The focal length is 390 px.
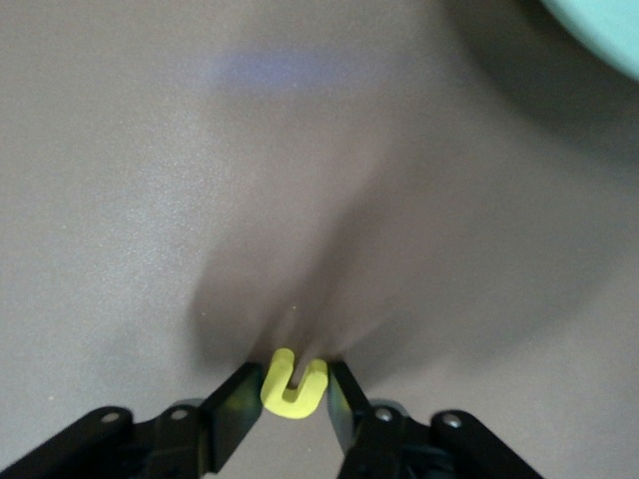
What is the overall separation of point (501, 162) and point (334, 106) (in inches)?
2.36

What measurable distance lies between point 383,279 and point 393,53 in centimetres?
7.7

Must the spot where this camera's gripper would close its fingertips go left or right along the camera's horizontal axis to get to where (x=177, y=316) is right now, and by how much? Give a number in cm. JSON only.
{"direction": "left", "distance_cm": 4.4}

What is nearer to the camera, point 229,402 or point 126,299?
point 229,402

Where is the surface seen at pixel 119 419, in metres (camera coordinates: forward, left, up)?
(0.104, 0.055, -0.049)

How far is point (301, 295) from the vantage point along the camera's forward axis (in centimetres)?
14.4

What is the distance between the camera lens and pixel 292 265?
141 millimetres

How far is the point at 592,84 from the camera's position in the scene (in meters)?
0.12

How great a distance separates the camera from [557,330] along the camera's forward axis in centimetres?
15.0

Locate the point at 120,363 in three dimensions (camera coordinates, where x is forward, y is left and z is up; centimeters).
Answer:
(15.1, 8.0, -4.8)

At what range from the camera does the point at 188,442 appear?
0.315ft

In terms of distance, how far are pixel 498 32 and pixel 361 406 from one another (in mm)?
124

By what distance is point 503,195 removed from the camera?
0.443 feet

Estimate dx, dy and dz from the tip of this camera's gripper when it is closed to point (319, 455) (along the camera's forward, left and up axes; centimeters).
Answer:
(0.1, -1.0, -3.2)

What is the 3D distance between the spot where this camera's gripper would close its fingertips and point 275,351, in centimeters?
2.3

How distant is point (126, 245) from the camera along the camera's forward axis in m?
0.14

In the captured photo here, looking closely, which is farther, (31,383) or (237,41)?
(31,383)

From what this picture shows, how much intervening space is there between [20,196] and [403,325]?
145 millimetres

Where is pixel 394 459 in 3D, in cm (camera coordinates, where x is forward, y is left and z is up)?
(9.3, -1.8, -5.3)

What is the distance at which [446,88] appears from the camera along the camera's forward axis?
12.5 centimetres

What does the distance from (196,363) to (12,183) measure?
0.299ft

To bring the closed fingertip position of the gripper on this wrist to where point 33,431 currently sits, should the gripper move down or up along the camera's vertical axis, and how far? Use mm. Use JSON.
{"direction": "down", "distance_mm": 20}

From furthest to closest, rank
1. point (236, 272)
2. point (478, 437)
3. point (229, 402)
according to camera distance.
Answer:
point (236, 272) > point (229, 402) > point (478, 437)

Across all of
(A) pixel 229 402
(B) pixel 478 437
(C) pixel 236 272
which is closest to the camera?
(B) pixel 478 437

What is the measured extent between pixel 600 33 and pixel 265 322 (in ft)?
0.44

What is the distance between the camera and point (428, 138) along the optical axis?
0.13 metres
